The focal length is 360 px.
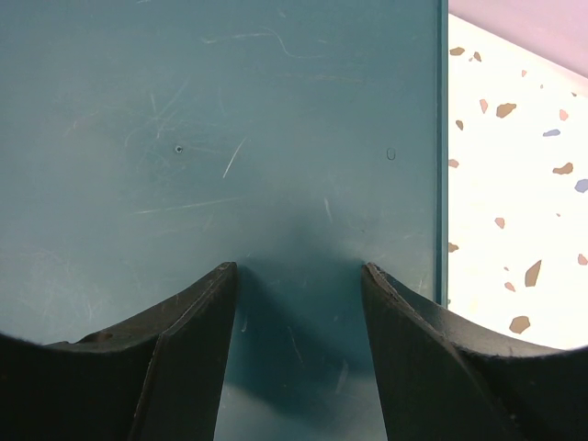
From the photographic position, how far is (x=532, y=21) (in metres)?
0.305

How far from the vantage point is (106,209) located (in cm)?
15.3

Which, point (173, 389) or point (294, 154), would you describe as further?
point (294, 154)

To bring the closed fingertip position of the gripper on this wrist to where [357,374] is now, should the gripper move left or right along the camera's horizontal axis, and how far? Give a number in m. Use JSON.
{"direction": "right", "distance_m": 0.025}

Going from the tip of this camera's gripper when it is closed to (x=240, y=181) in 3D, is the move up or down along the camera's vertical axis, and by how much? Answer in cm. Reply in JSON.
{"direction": "up", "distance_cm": 3.7}

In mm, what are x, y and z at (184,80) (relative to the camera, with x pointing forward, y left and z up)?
(156, 51, 63)

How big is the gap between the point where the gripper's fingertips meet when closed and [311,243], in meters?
0.013

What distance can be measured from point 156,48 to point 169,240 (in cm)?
8.4

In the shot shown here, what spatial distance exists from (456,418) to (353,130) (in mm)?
119

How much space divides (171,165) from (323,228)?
70mm

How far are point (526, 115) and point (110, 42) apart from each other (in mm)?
329

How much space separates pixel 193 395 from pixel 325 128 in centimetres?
11.3

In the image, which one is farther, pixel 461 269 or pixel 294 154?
pixel 461 269

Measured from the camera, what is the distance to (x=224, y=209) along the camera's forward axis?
15.3 cm

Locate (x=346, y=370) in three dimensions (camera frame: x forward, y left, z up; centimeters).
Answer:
(15.0, -1.9, -6.0)

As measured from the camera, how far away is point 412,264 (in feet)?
0.499

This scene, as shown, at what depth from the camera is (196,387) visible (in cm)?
9.3

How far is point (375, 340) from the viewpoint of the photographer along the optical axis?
122mm

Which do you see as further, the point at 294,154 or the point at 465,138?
the point at 465,138

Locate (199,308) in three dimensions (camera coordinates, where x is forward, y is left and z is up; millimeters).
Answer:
(96, 27, -22)

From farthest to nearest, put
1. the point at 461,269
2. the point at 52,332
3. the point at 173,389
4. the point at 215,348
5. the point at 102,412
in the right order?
the point at 461,269 > the point at 52,332 > the point at 215,348 > the point at 173,389 > the point at 102,412

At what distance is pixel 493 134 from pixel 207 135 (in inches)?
10.64

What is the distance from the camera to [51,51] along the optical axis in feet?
0.512

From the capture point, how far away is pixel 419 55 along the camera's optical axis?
0.513ft

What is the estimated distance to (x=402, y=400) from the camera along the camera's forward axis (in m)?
0.091

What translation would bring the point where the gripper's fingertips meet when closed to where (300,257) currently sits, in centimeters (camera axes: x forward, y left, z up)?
(0.3, -0.1, 0.5)

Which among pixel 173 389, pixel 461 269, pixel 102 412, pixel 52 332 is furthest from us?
pixel 461 269
